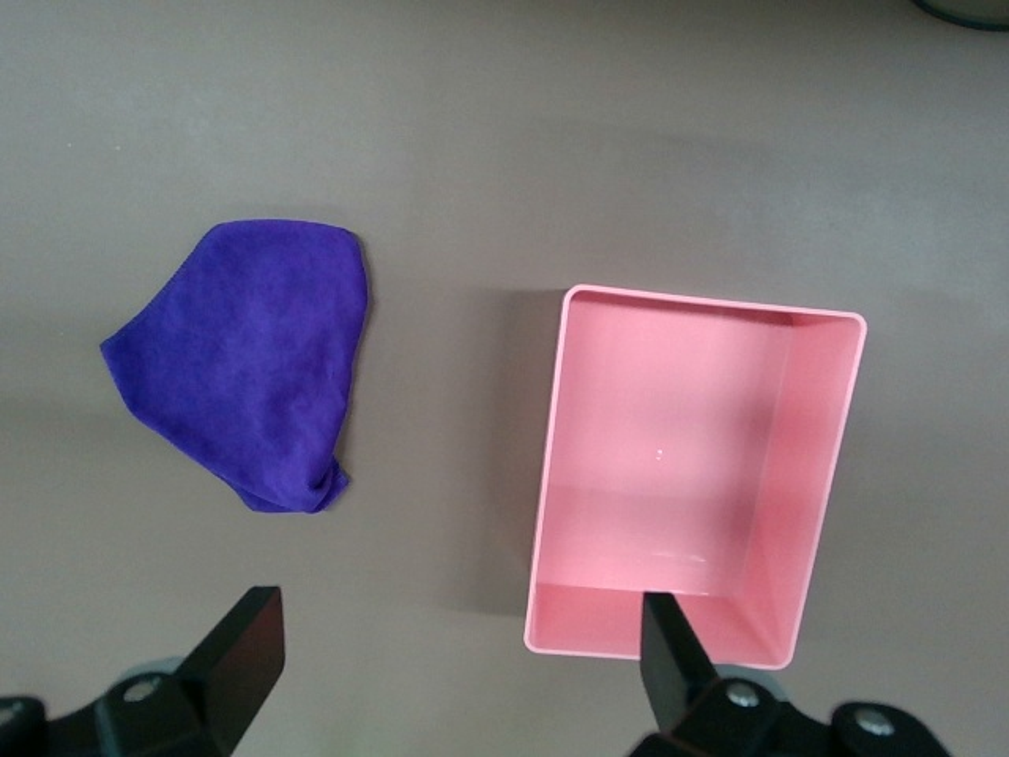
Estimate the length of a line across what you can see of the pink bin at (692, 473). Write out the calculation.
True size ≈ 24.8 cm
Opposite edges: (544, 464), (827, 498)
Size in the image = √((827 - 544)² + (498 - 464)²) = 285 px
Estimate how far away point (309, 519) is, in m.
0.61
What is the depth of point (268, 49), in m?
0.51
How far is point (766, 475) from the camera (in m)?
0.60
